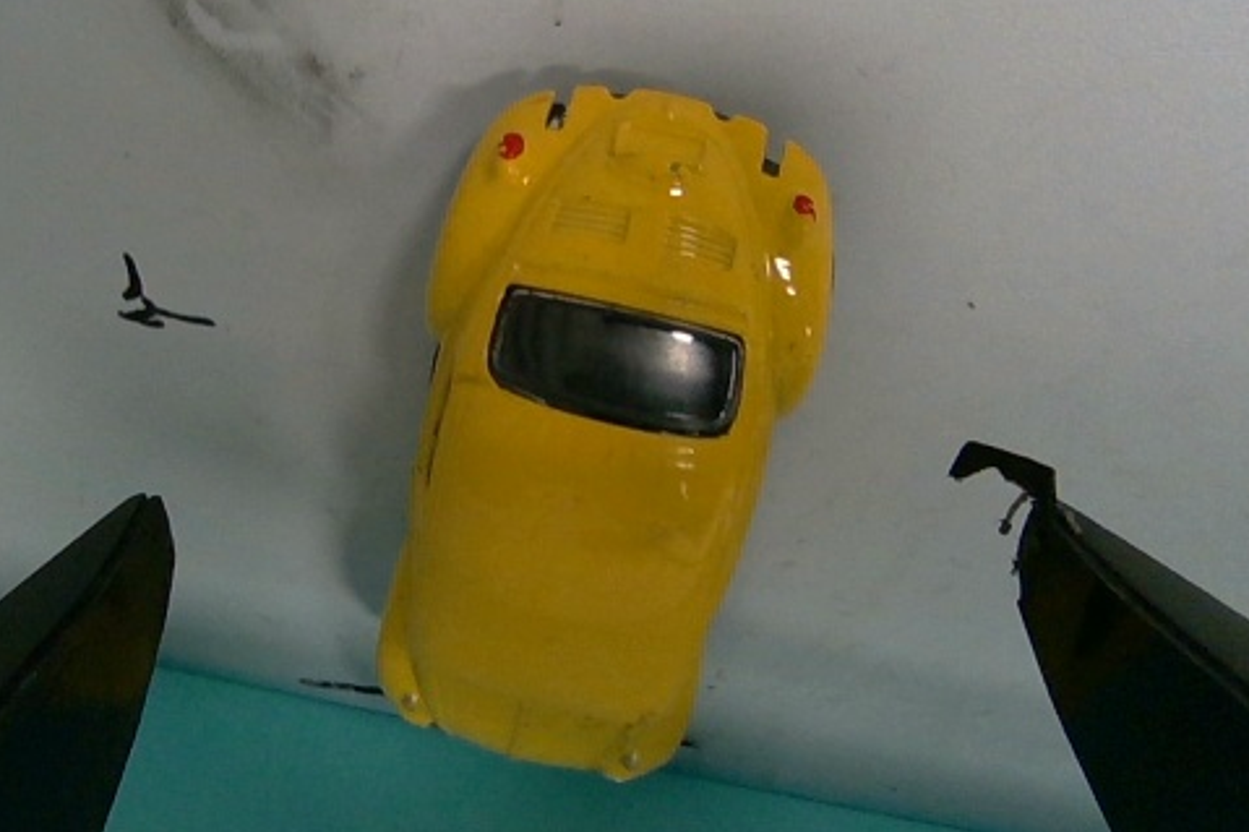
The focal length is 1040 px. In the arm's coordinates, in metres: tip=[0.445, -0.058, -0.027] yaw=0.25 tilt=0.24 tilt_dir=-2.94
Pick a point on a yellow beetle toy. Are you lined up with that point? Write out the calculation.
Yellow beetle toy: pixel (611, 429)
Where the gripper would land: (580, 458)
Gap right in the image ≈ 0.003 m
Gap up in the image ≈ 0.003 m
Image right, in the arm's axes = (cos(yaw), sin(yaw)) = (cos(0.25), sin(0.25)) = (0.969, 0.247)
Image up, in the arm's axes = (-sin(yaw), cos(yaw)) = (-0.247, 0.969)
Move = gap right · image right + gap up · image up = 0.003 · (0.969, 0.247) + 0.003 · (-0.247, 0.969) = (0.002, 0.004) m
Goal = tip + move = (0.445, -0.058) + (0.002, 0.004) = (0.447, -0.054) m
Distance to move = √(0.002² + 0.004²) = 0.004 m
Lined up (within 0.02 m)? 0.004 < 0.02, so yes
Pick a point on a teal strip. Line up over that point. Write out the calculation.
Teal strip: pixel (431, 830)
Where the gripper would land: (580, 458)
Gap right in the image ≈ -0.019 m
Gap up in the image ≈ -0.091 m
Image right, in the arm's axes = (cos(yaw), sin(yaw)) = (cos(0.25), sin(0.25)) = (0.969, 0.247)
Image up, in the arm's axes = (-sin(yaw), cos(yaw)) = (-0.247, 0.969)
Move = gap right · image right + gap up · image up = -0.019 · (0.969, 0.247) + (-0.091) · (-0.247, 0.969) = (0.004, -0.093) m
Goal = tip + move = (0.445, -0.058) + (0.004, -0.093) = (0.449, -0.151) m
Distance to move = √(0.004² + (-0.093)²) = 0.093 m
Lined up to begin with (within 0.02 m)? 0.093 ≥ 0.02, so no
